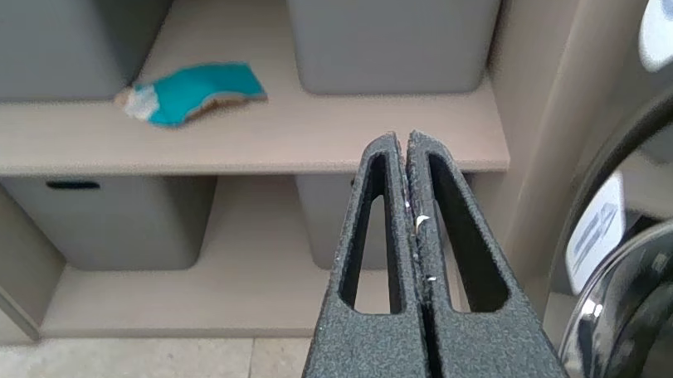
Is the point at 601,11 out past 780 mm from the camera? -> no
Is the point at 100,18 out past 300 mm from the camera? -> yes
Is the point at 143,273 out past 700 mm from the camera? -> yes
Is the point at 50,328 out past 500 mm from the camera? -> yes
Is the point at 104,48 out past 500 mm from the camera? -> yes
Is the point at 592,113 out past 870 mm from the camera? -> no
